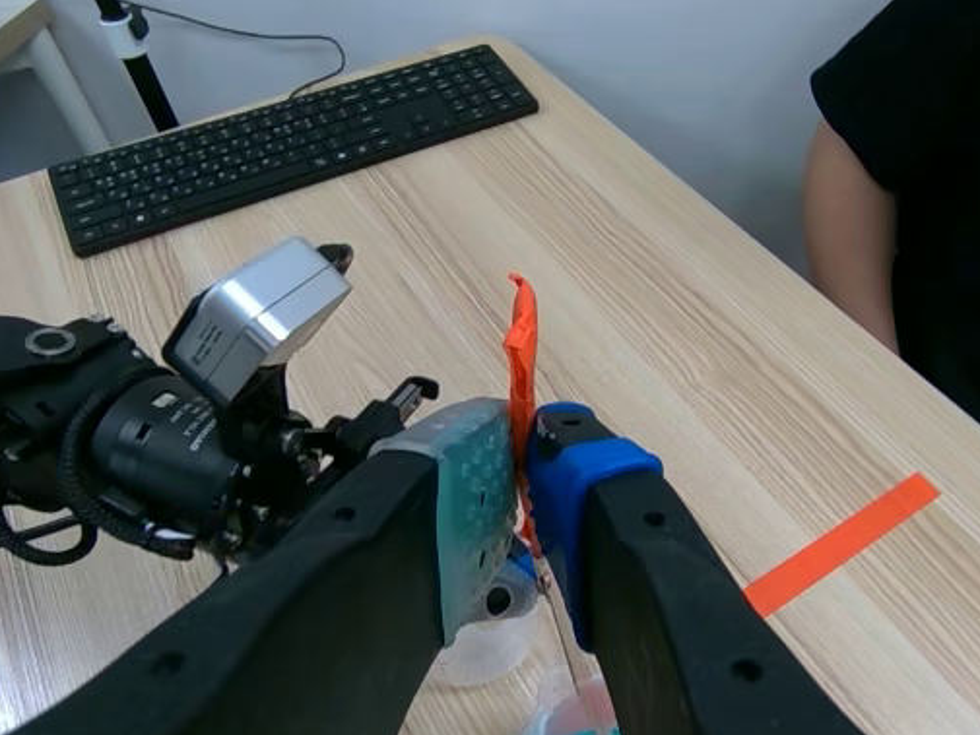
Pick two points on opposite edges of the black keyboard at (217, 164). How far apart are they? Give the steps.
Actual span: about 41.4 cm
Endpoints: (60, 214), (510, 74)
Apparent span = sqrt((510 - 60)^2 + (214 - 74)^2) = 471 px
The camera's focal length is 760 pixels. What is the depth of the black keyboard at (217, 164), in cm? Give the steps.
Distance = focal length * actual span / apparent span = 760 * 41.4 / 471 = 66.8 cm
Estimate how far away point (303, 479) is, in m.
0.272
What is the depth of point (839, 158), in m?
0.695
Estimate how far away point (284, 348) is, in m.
0.232
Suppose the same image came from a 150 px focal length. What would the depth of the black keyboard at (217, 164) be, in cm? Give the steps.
Distance = focal length * actual span / apparent span = 150 * 41.4 / 471 = 13.2 cm
